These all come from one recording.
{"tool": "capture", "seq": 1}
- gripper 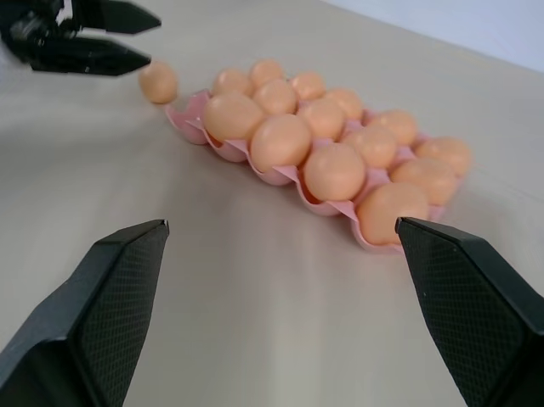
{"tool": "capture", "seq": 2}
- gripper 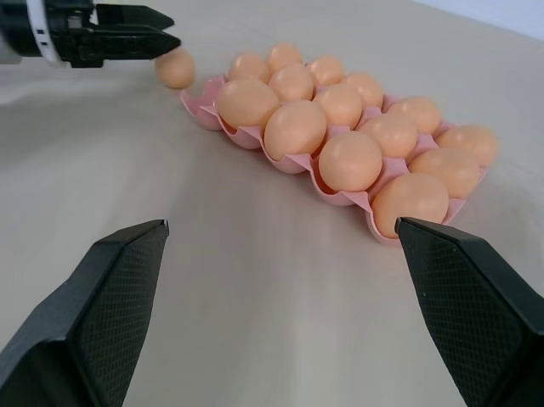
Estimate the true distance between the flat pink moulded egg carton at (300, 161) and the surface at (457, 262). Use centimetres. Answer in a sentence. The distance of the flat pink moulded egg carton at (300, 161) from the surface at (457, 262) is about 16.1 cm.
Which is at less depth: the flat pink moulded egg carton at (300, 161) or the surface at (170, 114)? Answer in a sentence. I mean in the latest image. Looking at the flat pink moulded egg carton at (300, 161) and the surface at (170, 114), what sits nearer the lens is the flat pink moulded egg carton at (300, 161).
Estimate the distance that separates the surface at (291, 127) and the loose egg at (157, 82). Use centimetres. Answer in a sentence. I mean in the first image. A string stretched from the surface at (291, 127) to the loose egg at (157, 82) would measure 14.5 cm.
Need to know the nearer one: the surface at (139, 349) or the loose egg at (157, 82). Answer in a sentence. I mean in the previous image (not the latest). The nearer to the camera, of the surface at (139, 349) and the loose egg at (157, 82), is the surface at (139, 349).
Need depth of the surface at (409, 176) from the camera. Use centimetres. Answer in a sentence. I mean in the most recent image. The surface at (409, 176) lies at roughly 21.1 cm from the camera.
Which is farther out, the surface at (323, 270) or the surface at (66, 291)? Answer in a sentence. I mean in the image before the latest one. Of the surface at (323, 270) and the surface at (66, 291), the camera is farther from the surface at (323, 270).
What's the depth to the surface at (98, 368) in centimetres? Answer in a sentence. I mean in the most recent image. The camera is separated from the surface at (98, 368) by 6.1 cm.
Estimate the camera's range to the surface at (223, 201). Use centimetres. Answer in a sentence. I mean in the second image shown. The surface at (223, 201) lies at roughly 24.4 cm from the camera.
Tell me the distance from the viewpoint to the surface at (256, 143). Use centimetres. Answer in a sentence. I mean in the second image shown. The surface at (256, 143) appears at a camera distance of 26.3 cm.
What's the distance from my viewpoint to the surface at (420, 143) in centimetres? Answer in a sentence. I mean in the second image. The z-distance from the camera to the surface at (420, 143) is 24.8 cm.
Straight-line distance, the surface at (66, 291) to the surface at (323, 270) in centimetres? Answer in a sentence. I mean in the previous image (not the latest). From the surface at (66, 291) to the surface at (323, 270) it is 17.9 cm.
